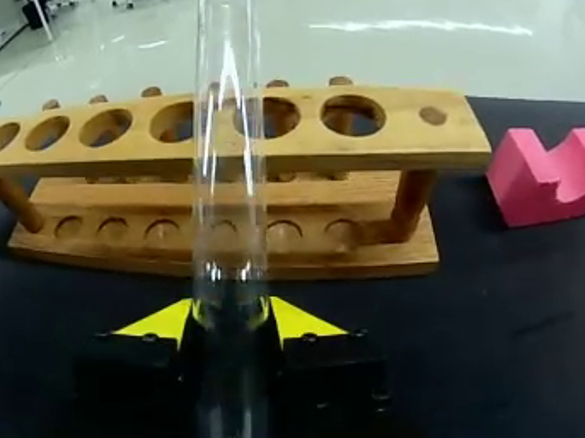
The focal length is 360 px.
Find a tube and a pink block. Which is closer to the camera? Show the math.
Tube: pixel (231, 307), depth ≈ 9.3 cm
Pink block: pixel (541, 184), depth ≈ 13.4 cm
Compare the depths: 9.3 < 13.4
Closer to the camera: tube
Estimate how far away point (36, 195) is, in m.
0.210
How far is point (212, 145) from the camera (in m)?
0.098
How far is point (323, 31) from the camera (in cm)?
206.2
